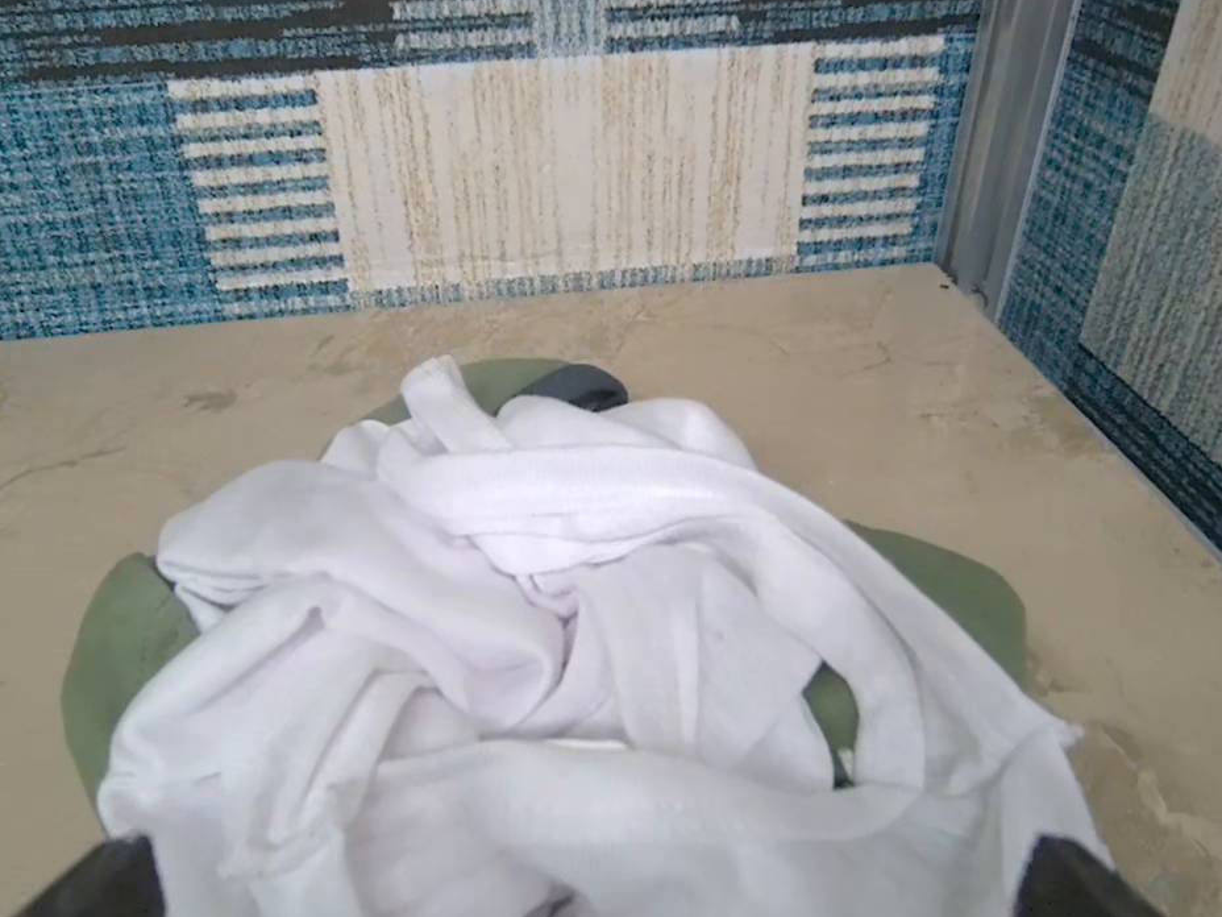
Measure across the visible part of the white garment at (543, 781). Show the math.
True size ≈ 17.5 cm
Endpoints: (110, 750), (1089, 820)
Size in pixels = √((1089 − 110)² + (820 − 750)²) = 981 px
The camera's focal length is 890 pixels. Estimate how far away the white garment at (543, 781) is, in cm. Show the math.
Depth = focal length × true size ÷ size in pixels = 890 × 17.5 ÷ 981 = 15.9 cm
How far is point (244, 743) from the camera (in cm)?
16.6
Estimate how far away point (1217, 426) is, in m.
0.373
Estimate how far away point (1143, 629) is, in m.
0.285
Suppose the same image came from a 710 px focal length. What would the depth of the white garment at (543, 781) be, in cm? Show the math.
Depth = focal length × true size ÷ size in pixels = 710 × 17.5 ÷ 981 = 12.7 cm
